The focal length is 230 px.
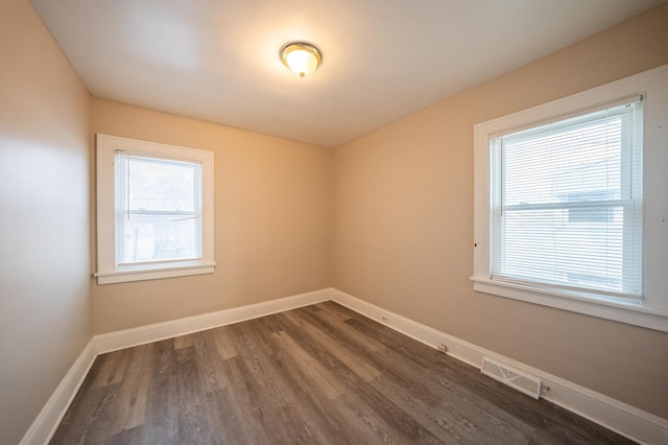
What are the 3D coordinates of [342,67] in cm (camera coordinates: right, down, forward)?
(7, -127, 190)

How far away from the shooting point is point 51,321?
156 cm

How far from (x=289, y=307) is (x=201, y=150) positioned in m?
2.47

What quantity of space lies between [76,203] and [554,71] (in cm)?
395

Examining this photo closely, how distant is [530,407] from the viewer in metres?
1.66

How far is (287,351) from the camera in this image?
239 cm

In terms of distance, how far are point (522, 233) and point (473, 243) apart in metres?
0.38

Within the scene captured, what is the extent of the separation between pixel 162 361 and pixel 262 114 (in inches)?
109

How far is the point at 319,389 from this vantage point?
73.1 inches

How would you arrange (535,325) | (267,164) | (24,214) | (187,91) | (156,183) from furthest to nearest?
(267,164), (156,183), (187,91), (535,325), (24,214)

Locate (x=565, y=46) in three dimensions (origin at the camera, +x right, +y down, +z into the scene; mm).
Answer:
(1658, -1261, 1662)

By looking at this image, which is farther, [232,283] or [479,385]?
[232,283]

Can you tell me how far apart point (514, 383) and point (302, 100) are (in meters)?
3.16

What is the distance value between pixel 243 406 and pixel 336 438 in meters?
0.72

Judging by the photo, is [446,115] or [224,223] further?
[224,223]

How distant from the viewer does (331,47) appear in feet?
5.52

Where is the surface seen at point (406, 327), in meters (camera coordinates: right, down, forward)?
(0.86, 1.24, 2.74)

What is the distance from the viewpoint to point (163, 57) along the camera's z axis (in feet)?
5.89

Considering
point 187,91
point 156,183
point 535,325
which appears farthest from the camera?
point 156,183

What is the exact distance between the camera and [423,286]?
2602 millimetres

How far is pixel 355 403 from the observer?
1707 mm

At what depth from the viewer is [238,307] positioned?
3123 mm
